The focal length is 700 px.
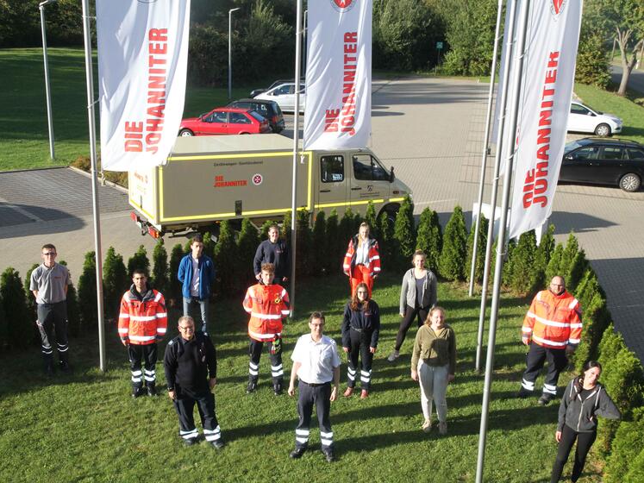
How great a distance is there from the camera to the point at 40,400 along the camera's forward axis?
8897mm

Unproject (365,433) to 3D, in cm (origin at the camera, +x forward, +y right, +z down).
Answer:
(830, 53, 229)

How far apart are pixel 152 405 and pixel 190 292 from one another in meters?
2.07

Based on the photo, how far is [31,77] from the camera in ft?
142

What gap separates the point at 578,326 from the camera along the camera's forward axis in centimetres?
879

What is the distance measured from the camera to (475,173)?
24584mm

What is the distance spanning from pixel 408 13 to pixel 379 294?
57.3 meters

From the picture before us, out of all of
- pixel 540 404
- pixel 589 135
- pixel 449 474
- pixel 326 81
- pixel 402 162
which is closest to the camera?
pixel 449 474

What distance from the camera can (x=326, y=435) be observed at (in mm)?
7707

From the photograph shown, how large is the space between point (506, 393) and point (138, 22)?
6743 millimetres

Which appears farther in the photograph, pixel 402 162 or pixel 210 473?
pixel 402 162

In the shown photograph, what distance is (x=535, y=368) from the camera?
9.16 meters

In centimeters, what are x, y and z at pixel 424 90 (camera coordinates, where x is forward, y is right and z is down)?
(5194, 769, -1127)

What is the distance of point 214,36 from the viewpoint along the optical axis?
53020 millimetres

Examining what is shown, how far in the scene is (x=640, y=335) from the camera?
11.6m

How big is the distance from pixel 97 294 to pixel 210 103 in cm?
3243

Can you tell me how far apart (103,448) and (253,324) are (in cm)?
231

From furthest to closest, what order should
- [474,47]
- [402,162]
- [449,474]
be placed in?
[474,47], [402,162], [449,474]

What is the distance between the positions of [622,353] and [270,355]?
4.40m

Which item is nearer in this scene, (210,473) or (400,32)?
(210,473)

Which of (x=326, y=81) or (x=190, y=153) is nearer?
(x=326, y=81)

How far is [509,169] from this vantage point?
6.28 metres

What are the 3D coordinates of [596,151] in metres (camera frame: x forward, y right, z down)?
(22.84, 9.06, -2.98)
